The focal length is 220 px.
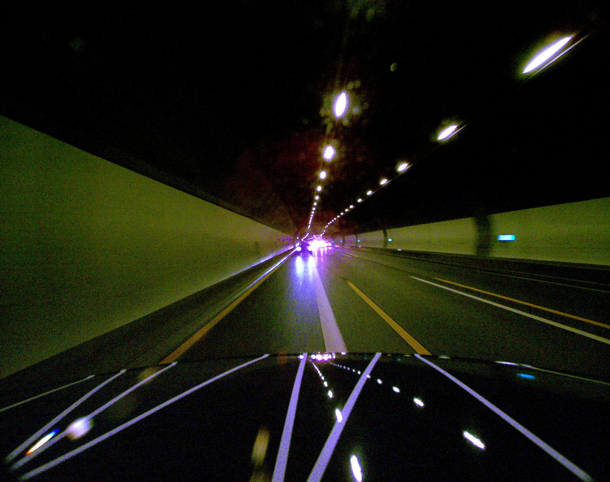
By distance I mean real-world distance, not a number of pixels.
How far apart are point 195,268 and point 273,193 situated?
30.1 ft

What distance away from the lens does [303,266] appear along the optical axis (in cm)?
1482

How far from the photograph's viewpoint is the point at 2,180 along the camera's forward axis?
2641 millimetres

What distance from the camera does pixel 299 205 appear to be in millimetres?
28472

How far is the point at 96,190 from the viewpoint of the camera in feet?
12.4

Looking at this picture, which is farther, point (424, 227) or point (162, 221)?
point (424, 227)

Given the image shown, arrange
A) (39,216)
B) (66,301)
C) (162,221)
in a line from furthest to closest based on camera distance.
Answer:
(162,221) > (66,301) > (39,216)

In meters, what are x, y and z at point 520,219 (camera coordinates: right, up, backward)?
(12.86, 1.27, -13.03)

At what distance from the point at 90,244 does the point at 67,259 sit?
1.39 ft

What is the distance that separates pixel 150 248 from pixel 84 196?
5.99ft

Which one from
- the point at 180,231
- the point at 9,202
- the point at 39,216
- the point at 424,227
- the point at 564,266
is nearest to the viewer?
the point at 9,202

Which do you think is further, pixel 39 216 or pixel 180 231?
pixel 180 231

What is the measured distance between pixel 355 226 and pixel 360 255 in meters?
21.3

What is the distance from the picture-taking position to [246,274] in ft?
35.8

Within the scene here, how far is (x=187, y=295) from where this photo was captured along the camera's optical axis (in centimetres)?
616

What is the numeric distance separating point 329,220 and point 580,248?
51.2m

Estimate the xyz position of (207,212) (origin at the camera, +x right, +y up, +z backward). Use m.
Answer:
(-3.54, 1.04, -7.92)

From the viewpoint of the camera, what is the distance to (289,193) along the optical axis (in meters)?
19.1

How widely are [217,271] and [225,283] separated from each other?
591 millimetres

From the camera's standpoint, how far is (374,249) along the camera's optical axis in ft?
134

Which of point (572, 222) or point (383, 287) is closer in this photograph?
point (383, 287)

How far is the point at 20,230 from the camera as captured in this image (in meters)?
2.84

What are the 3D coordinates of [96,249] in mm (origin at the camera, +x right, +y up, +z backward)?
(-3686, -150, -3854)
